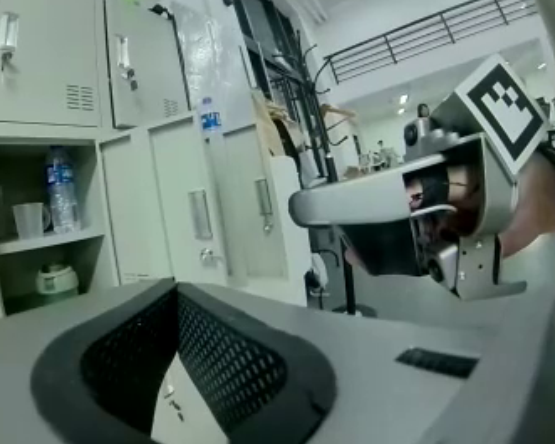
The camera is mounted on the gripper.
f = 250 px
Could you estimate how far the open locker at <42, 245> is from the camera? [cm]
38 cm.
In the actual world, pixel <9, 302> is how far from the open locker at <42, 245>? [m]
0.22 m.
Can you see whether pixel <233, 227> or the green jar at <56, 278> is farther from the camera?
Pixel <233, 227>.
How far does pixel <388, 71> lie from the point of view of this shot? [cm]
534 cm.
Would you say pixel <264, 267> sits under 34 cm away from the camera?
Nope.
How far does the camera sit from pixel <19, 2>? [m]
0.21 m.
